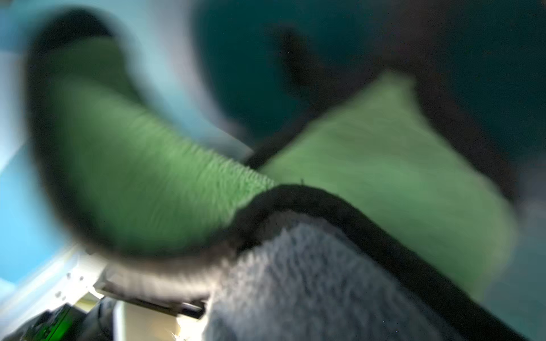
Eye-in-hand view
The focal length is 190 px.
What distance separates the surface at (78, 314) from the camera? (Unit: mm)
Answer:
Maybe 161 mm.
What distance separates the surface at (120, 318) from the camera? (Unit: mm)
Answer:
Maybe 143 mm.
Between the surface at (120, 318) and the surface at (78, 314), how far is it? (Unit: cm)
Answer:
roughly 5.4 cm
